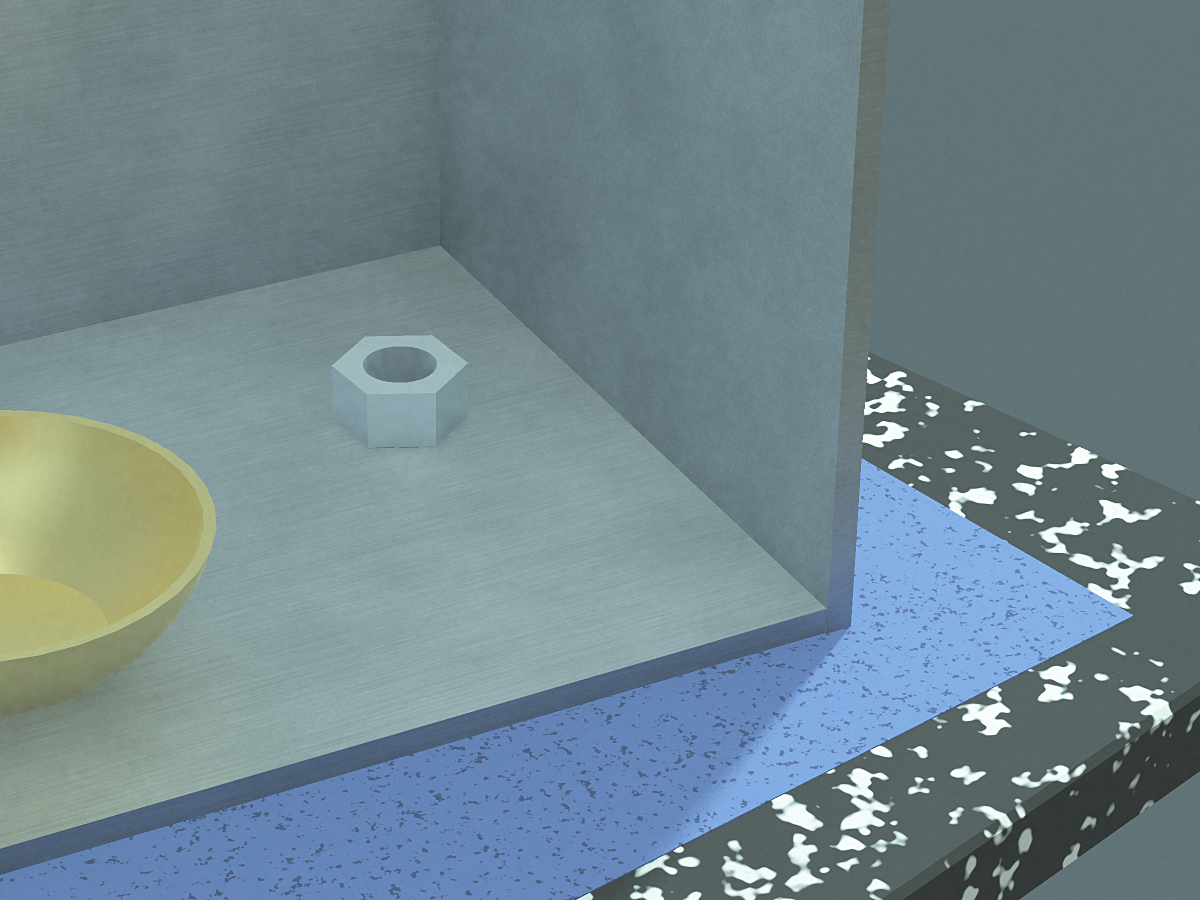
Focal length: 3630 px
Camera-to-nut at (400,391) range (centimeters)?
97.3
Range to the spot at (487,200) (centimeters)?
104.5
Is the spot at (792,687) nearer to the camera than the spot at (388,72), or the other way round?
spot at (792,687)
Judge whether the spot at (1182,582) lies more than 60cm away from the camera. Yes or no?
Yes
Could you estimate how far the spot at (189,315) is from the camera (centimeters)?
104.3
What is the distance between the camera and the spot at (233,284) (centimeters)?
105.4
